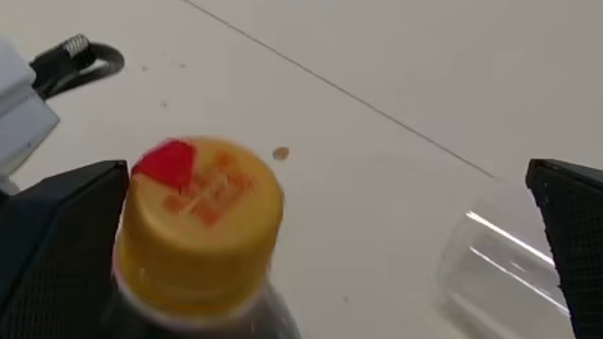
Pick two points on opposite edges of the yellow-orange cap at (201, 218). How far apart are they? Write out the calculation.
True span: about 3.3 cm
Opposite edges: (176, 313), (222, 140)
Span in the image = sqrt((222 - 176)^2 + (313 - 140)^2) = 179 px
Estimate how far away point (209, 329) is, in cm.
11.1
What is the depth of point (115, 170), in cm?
9.4
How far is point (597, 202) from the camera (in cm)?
8.2
